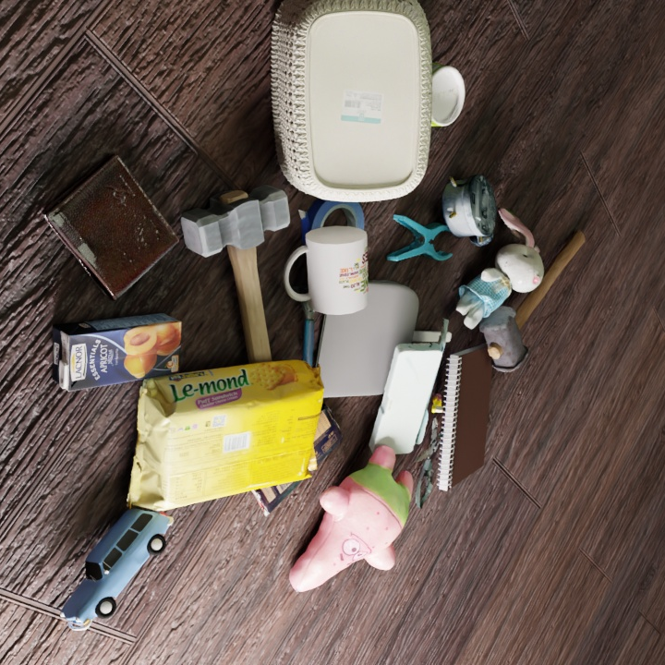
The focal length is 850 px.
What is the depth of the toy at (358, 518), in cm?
121.4
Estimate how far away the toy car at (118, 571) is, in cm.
94.2
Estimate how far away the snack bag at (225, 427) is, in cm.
99.2
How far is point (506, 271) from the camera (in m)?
1.251
